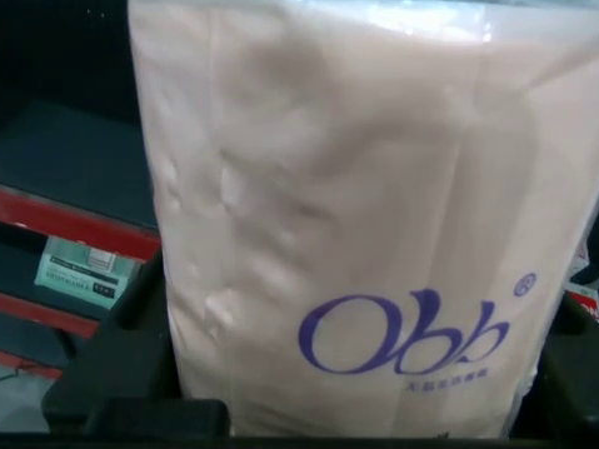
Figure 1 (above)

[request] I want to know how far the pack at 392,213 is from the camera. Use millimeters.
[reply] 57
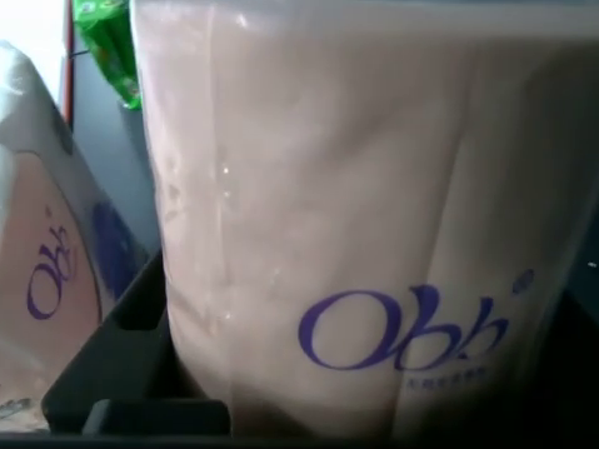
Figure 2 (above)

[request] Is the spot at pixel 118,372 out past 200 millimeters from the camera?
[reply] No.
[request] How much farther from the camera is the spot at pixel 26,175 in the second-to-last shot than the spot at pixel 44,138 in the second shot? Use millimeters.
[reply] 278
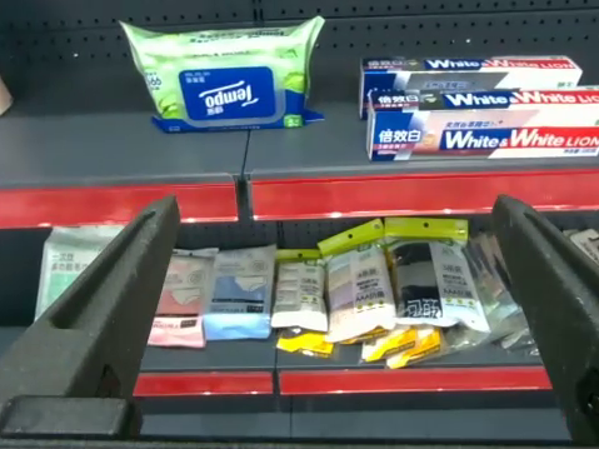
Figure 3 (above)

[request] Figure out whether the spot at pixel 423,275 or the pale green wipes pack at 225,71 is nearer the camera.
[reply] pale green wipes pack at 225,71
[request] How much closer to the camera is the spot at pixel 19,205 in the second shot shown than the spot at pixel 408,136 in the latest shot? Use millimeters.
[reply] 229
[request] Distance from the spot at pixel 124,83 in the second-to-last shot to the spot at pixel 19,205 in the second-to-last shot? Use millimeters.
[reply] 348
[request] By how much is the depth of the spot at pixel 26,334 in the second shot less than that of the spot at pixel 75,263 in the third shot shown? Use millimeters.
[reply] 588
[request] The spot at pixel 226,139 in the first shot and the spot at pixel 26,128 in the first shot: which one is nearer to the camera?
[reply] spot at pixel 226,139 in the first shot
